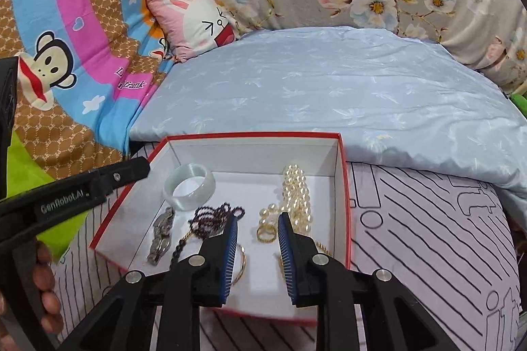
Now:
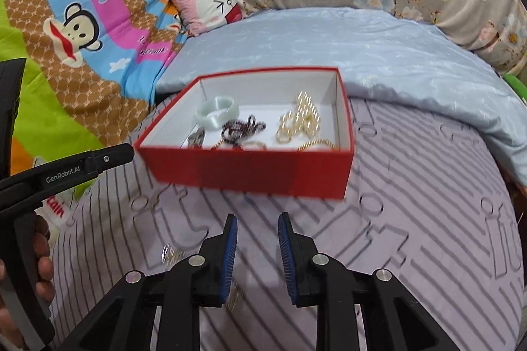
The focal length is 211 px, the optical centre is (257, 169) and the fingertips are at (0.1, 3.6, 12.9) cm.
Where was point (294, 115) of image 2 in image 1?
[279, 207]
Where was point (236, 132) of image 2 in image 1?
[207, 226]
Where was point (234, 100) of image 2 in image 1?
[209, 171]
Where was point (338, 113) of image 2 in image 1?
[336, 195]
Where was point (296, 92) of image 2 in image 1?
[286, 162]
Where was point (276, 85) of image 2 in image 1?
[261, 153]
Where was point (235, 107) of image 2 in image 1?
[210, 181]
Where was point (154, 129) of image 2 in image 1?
[119, 208]
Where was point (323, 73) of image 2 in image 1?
[320, 140]
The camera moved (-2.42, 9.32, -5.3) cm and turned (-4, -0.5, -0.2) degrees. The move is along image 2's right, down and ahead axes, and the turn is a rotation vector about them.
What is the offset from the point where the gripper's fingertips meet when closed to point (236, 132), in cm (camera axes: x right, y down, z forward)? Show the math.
In image 1: (207, 226)
Lens distortion: small
With the camera's turn undone = (207, 226) rotated by (4, 0.5, 0.2) degrees = (210, 210)
Disparity in y = 210 - 132 = 78 px
Pixels from centre = 210 - 169 = 41 px
Depth = (focal length * move down - pixels from centre * move ahead) / disparity = (211 * 9.32 - 41 * (-5.3)) / 78 = (1966.52 - (-217.3)) / 78 = 2183.82 / 78 = 28.0 cm
Right of the camera = (x - centre x) * depth / focal length = (236 - 257) * 28.0 / 211 = -2.8 cm
Down from the camera = (y - centre y) * depth / focal length = (132 - 169) * 28.0 / 211 = -4.9 cm
Offset = (right, down, depth) - fingertips = (-2.8, -4.9, 28.0) - (0.1, 3.6, 12.9) = (-2.9, -8.5, 15.1) cm
Is that point where the fingertips would close? no
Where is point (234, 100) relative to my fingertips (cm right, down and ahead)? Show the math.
In image 1: (209, 171)
Lens distortion: small
With the camera's turn undone = (209, 171) rotated by (4, 0.5, 0.2) degrees = (211, 156)
Disparity in y = 156 - 100 = 56 px
Pixels from centre = 156 - 169 = -13 px
Depth = (focal length * move down - pixels from centre * move ahead) / disparity = (211 * 9.32 - (-13) * (-5.3)) / 56 = (1966.52 - 68.9) / 56 = 1897.62 / 56 = 33.9 cm
Right of the camera ≈ -3.7 cm
Down from the camera ≈ -11.5 cm
Offset = (right, down, depth) - fingertips = (-3.7, -11.5, 33.9) - (0.1, 3.6, 12.9) = (-3.8, -15.1, 21.0) cm
Is that point where the fingertips would close? no
